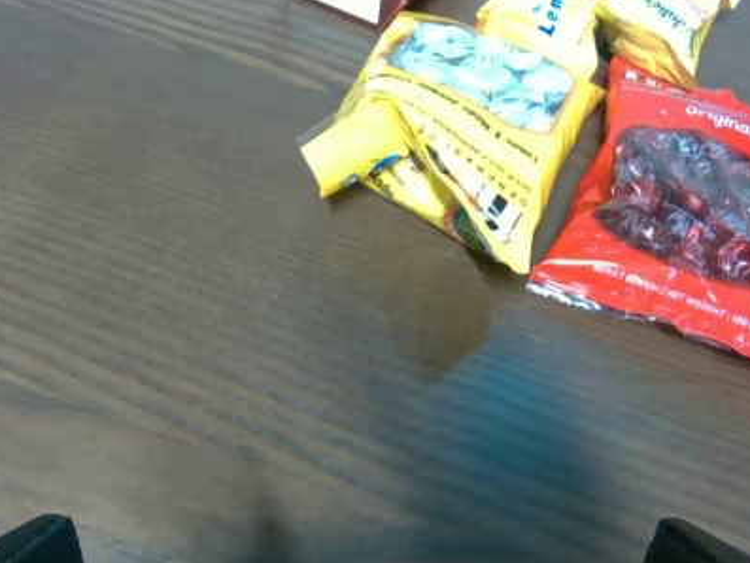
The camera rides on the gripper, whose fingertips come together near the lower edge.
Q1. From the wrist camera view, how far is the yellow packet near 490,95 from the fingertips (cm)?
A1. 21.4 centimetres

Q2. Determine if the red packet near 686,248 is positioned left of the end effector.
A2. No

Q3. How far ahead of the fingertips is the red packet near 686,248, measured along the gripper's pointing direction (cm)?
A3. 14.8 centimetres

